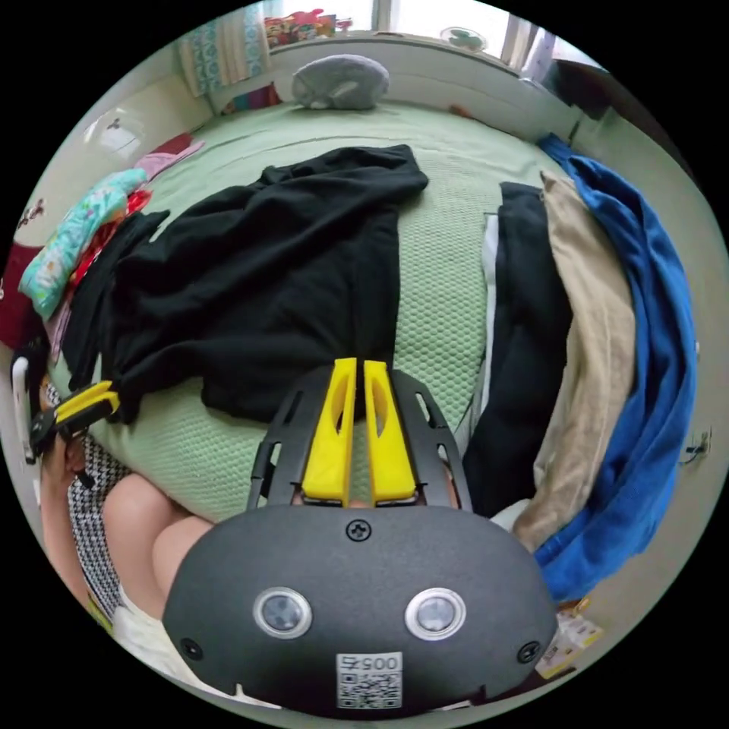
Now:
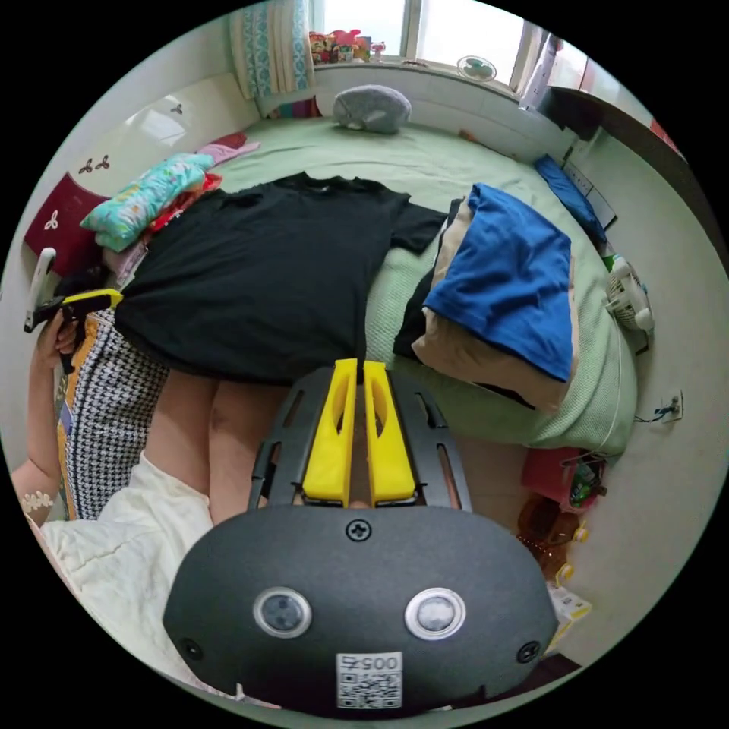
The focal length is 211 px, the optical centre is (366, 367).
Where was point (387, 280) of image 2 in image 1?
hidden
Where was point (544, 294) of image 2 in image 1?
out of view
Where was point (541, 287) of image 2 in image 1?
out of view
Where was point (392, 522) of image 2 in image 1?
on the gripper
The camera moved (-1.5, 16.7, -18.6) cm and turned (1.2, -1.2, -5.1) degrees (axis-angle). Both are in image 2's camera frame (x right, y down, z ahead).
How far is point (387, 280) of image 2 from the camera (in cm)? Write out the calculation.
Match in image 1: hidden, so can't triangulate
Depth by eye ≈ 34.0 cm
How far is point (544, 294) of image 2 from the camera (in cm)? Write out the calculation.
Match in image 1: out of view, so can't triangulate
Depth by eye ≈ 21.5 cm
